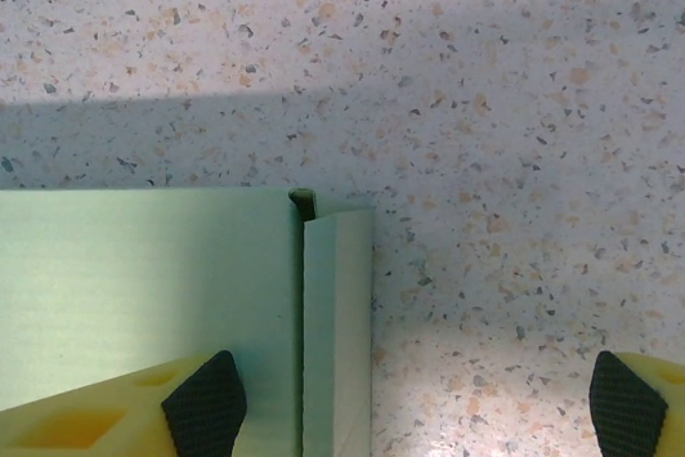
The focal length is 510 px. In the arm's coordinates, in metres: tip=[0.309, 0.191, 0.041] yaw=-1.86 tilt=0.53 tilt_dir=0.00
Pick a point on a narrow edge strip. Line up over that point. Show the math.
Narrow edge strip: pixel (337, 354)
Going straight down, the gripper lands at: (435, 335)
Offset right in the image ≈ -0.020 m
Offset up in the image ≈ -0.001 m
Image right, in the arm's axes = (cos(yaw), sin(yaw)) = (cos(-1.86), sin(-1.86)) = (-0.285, -0.958)
Image up, in the arm's axes = (-sin(yaw), cos(yaw)) = (0.958, -0.285)
Move = offset right × image right + offset up × image up = -0.020 × (-0.285, -0.958) + (-0.001) × (0.958, -0.285) = (0.005, 0.019) m
Target = tip + move = (0.309, 0.191) + (0.005, 0.019) = (0.314, 0.210) m
Distance to move = √(0.005² + 0.019²) = 0.01965 m
Lined up to begin with (within 0.02 m)? 0.01965 < 0.02, so yes
